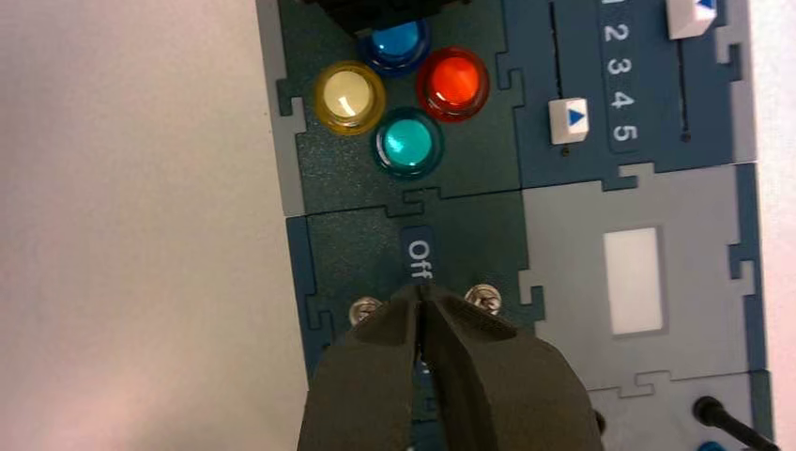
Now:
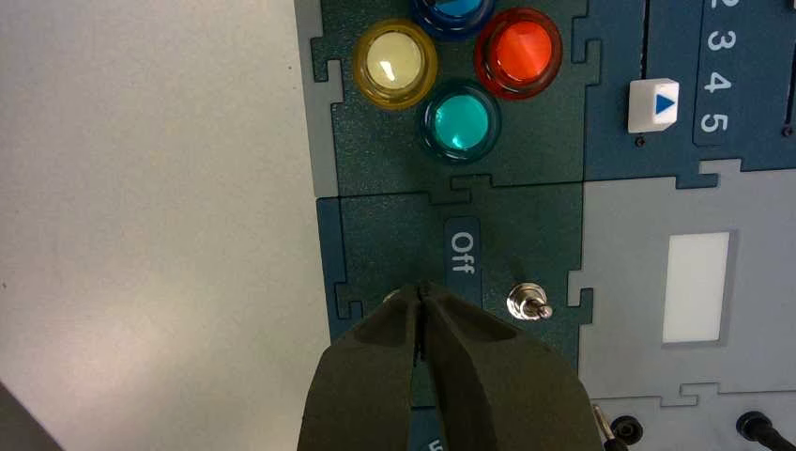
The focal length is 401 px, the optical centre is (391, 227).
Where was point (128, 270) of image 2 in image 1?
[112, 309]
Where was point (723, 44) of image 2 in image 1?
[621, 69]
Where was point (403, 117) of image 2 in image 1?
[358, 141]
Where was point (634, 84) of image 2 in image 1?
[552, 103]
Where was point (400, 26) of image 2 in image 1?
[351, 66]
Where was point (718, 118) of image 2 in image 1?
[628, 129]
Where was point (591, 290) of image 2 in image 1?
[541, 288]
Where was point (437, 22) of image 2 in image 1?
[383, 62]
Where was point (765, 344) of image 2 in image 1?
[704, 329]
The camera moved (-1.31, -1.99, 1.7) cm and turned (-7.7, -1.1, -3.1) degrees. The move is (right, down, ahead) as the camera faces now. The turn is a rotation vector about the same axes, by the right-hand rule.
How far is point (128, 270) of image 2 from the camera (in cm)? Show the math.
In image 1: (112, 309)
Lens distortion: small
With the camera's turn undone = (112, 309) rotated by (7.7, 1.1, 3.1) degrees = (125, 239)
Parallax in y = 239 - 270 = -31 px
Pixels from centre = 239 - 227 = 12 px
Depth = (focal length · move down - pixels from centre · move ahead) / parallax = (401 · (-1.99) - 12 · 1.7) / (-31) = (-797.99 - 20.4) / (-31) = -818.39 / (-31) = 26.4 cm
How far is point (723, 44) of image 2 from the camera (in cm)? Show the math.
In image 1: (621, 69)
Lens distortion: small
With the camera's turn undone = (621, 69) rotated by (7.7, 1.1, 3.1) degrees = (657, 15)
Parallax in x = 657 - 723 = -66 px
Pixels from centre = 657 - 391 = 266 px
Depth = (focal length · move right - pixels from centre · move ahead) / parallax = (401 · (-1.31) - 266 · 1.7) / (-66) = (-525.31 - 452.2) / (-66) = -977.51 / (-66) = 14.8 cm
